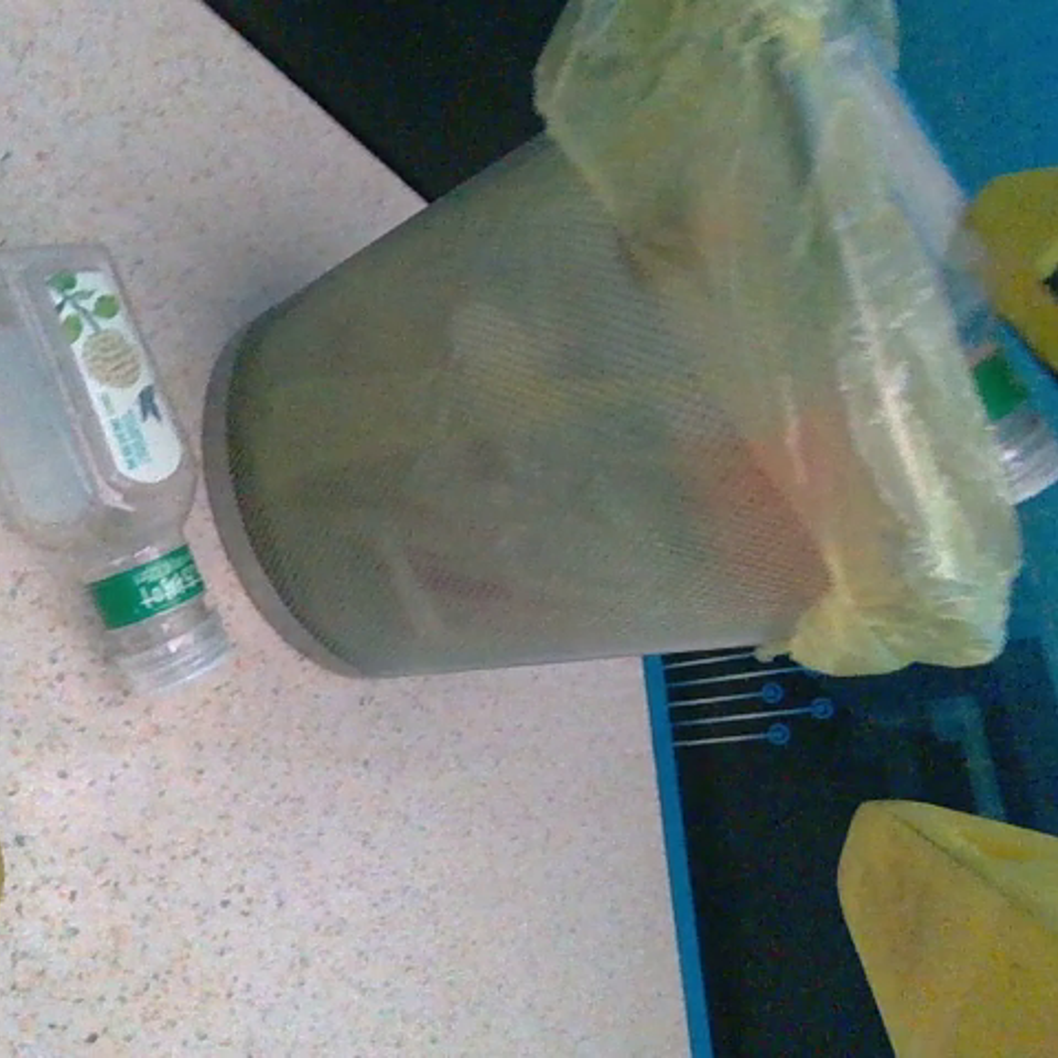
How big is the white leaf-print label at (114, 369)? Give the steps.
Physical size: about 7.7 cm
Opposite edges: (76, 272), (158, 479)
Size in pixels = sqrt((158 - 76)^2 + (479 - 272)^2) = 223 px
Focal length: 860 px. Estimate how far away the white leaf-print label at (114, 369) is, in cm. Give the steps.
Distance from the camera = focal length * physical size / size in pixels = 860 * 7.7 / 223 = 29.7 cm
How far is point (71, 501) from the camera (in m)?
0.292
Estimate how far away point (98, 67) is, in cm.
40.7
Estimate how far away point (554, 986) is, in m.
0.534
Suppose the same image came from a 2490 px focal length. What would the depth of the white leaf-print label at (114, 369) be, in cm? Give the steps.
Distance from the camera = focal length * physical size / size in pixels = 2490 * 7.7 / 223 = 86.0 cm
